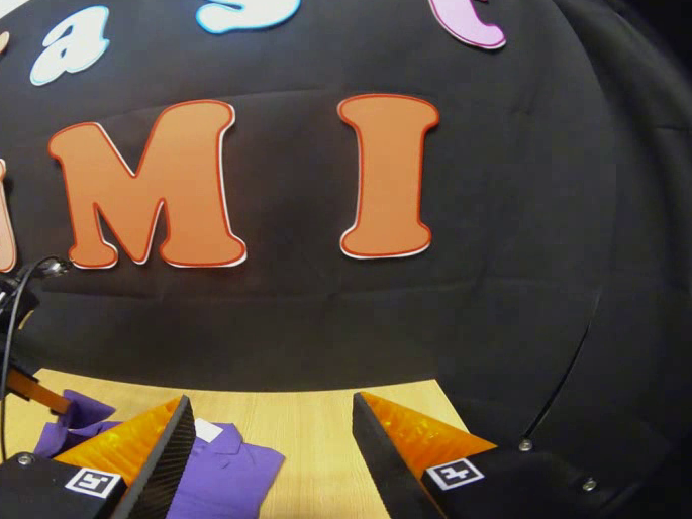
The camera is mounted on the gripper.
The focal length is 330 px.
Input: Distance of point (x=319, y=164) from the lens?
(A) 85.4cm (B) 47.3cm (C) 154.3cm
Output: B
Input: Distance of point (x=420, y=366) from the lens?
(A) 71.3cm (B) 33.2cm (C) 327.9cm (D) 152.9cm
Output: A
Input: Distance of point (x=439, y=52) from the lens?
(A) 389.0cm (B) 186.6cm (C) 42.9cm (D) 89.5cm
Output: C
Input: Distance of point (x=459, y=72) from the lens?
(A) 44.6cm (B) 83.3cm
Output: A
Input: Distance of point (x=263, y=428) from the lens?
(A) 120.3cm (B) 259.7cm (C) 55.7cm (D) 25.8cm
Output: C
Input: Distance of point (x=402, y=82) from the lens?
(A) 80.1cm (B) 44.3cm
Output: B
